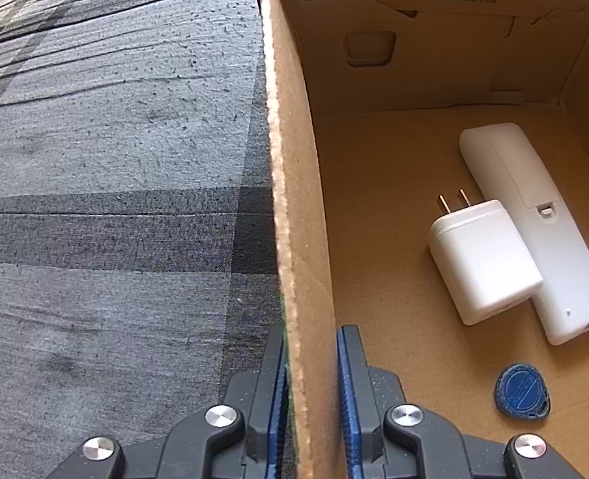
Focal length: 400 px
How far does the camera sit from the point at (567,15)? Around 0.177 m
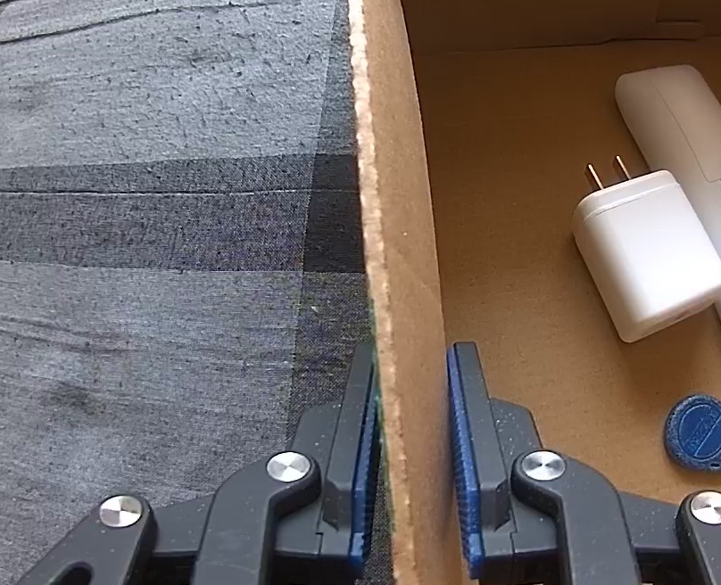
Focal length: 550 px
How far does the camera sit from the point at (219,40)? Around 0.260 m
